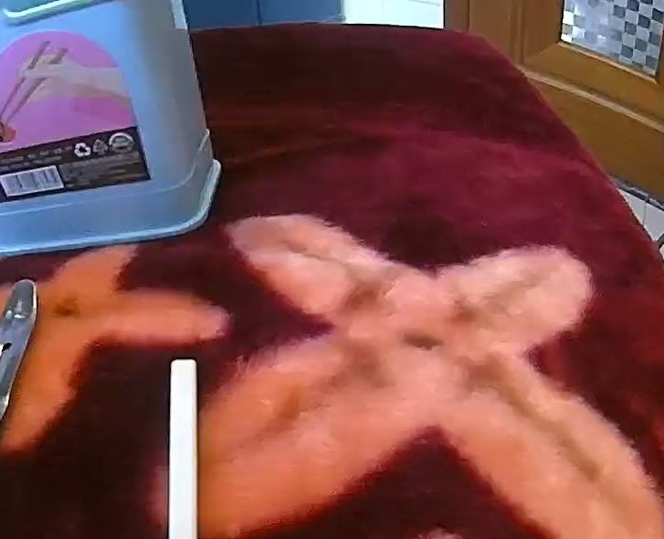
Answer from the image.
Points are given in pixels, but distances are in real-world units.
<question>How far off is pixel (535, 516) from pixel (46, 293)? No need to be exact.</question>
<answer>roughly 0.17 metres</answer>
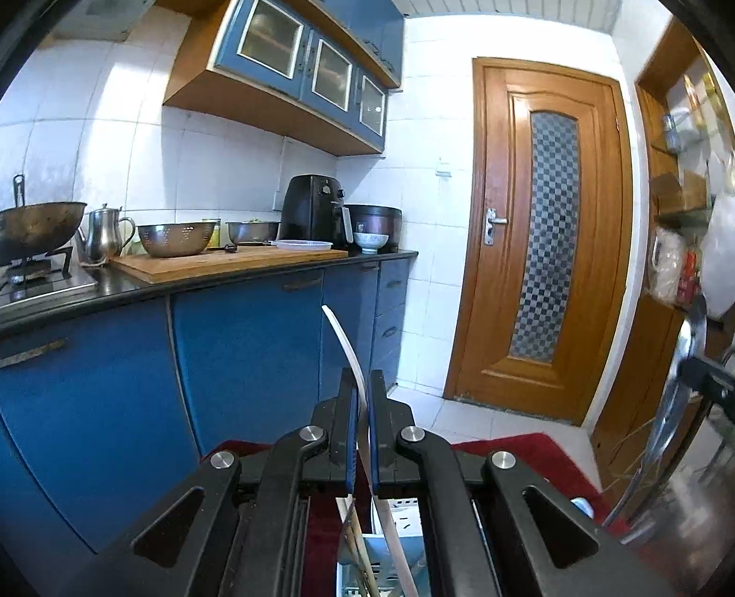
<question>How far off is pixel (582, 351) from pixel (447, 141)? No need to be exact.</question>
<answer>roughly 1.30 metres</answer>
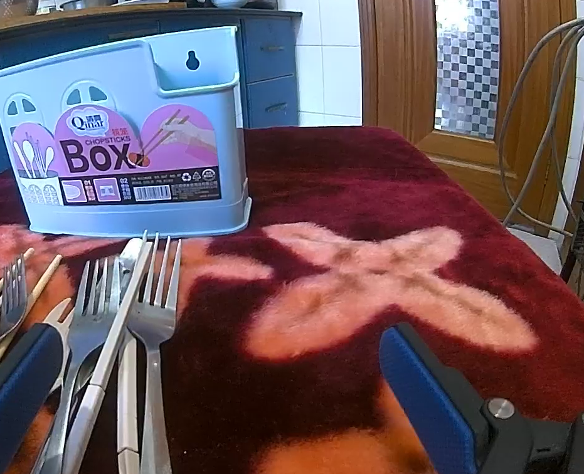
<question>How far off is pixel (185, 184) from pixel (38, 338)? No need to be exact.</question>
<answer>roughly 0.18 metres</answer>
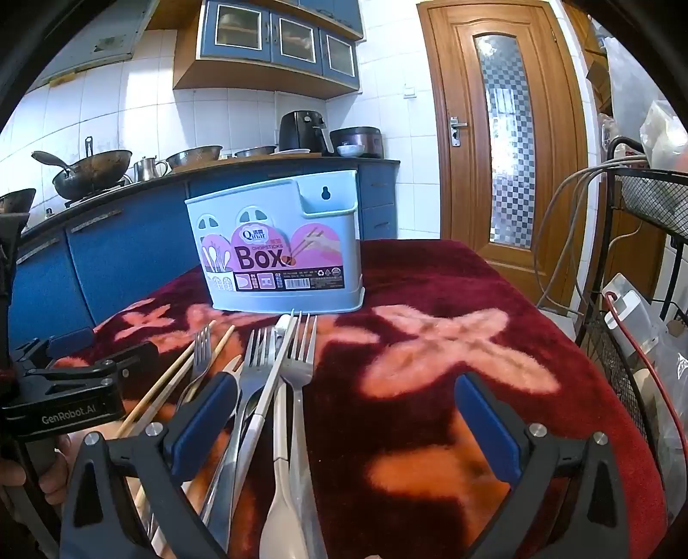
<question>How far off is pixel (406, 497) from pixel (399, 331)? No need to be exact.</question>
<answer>roughly 0.14 metres</answer>
